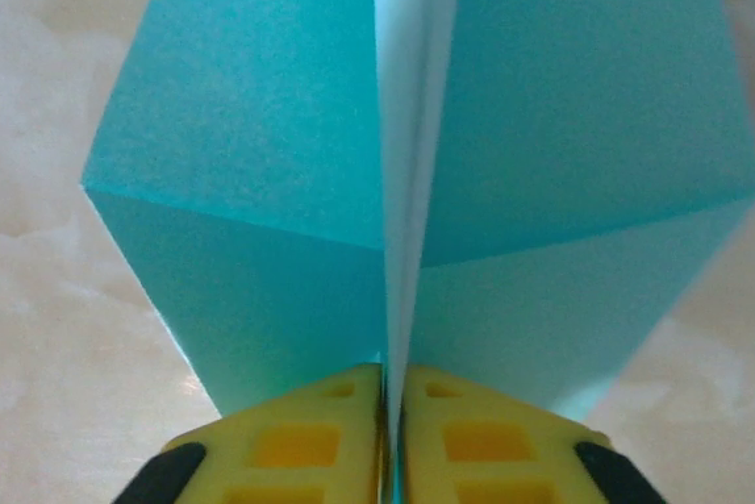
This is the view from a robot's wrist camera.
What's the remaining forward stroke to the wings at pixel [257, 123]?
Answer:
Roughly 6 mm.
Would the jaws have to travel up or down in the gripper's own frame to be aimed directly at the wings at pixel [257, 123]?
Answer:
Move the gripper up.
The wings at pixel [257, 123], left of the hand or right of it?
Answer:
My answer: left.
